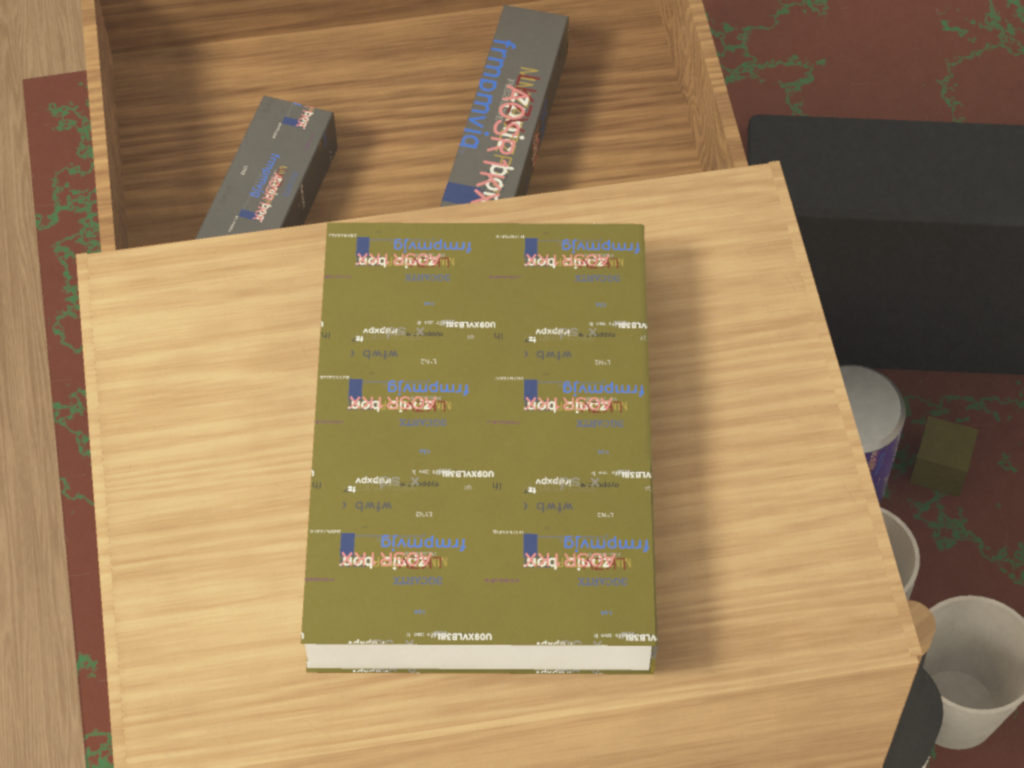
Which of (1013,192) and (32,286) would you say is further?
(32,286)

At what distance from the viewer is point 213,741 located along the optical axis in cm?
106.2

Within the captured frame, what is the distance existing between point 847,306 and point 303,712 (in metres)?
0.695

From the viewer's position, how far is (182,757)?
1058 millimetres

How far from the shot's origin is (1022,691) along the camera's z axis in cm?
150.2

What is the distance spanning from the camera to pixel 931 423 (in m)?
1.652

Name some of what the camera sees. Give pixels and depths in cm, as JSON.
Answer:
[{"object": "block", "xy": [944, 456], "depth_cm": 163.7}, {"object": "cup", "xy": [975, 667], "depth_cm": 157.0}]

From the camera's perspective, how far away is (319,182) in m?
1.373

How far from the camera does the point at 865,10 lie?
1920 millimetres

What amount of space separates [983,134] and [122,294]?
2.901 ft

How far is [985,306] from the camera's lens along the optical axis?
1621 millimetres

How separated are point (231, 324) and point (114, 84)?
0.985 feet

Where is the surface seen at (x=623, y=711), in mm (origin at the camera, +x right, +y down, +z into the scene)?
(54, 159, 1075)

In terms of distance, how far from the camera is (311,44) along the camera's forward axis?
4.727 ft

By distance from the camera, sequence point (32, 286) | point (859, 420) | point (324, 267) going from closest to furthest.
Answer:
point (324, 267), point (859, 420), point (32, 286)

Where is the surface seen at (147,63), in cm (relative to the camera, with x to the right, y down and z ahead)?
(-23.5, -20.7, 143.2)

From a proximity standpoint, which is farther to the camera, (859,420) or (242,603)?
(859,420)

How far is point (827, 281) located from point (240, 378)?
0.571m
